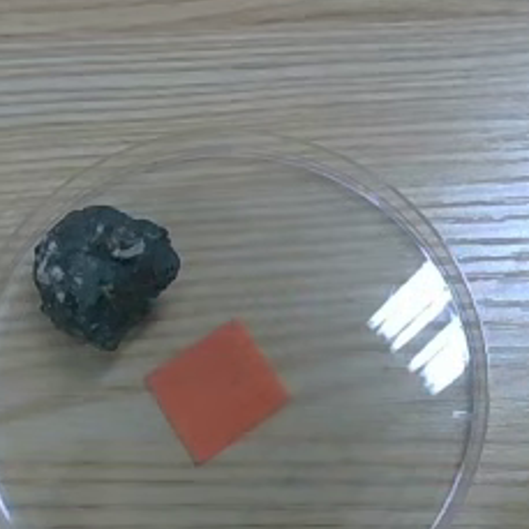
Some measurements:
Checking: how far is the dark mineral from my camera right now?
6.0 inches.

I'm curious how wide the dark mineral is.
0.9 inches.

